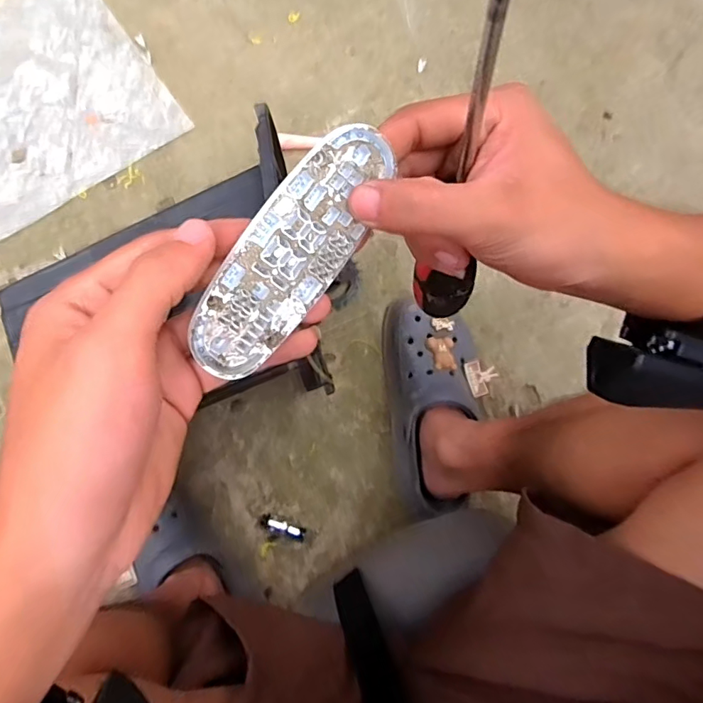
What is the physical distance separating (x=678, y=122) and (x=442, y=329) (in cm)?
52.3

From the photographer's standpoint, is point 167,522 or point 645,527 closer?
point 645,527

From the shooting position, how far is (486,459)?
53.1cm

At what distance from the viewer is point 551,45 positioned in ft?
2.51

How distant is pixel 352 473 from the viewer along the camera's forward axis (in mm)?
657

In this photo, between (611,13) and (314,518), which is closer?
(314,518)

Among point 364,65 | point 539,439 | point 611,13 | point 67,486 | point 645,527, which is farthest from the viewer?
point 611,13

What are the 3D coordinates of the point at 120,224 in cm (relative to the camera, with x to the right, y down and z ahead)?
(-33.0, -18.1, 63.9)

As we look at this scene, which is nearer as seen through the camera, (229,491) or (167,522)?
(167,522)

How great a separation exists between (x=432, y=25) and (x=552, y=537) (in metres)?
0.73

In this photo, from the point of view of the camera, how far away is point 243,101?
67.0 centimetres

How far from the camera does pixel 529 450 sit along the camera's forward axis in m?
0.46

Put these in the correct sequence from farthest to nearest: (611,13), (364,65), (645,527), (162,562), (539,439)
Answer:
1. (611,13)
2. (364,65)
3. (162,562)
4. (539,439)
5. (645,527)

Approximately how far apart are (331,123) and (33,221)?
450 millimetres

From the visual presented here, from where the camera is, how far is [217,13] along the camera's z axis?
68.2 centimetres

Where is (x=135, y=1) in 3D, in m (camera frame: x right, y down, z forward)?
(-0.340, -0.552, 0.661)

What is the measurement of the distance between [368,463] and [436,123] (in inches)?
20.43

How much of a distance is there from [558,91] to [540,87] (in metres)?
0.03

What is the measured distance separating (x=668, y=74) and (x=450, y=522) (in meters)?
0.76

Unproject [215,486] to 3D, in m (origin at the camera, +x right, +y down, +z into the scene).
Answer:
(-0.175, 0.162, 0.629)

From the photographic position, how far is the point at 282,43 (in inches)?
27.10

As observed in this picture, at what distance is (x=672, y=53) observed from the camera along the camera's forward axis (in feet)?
2.63

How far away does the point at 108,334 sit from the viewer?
0.14 m
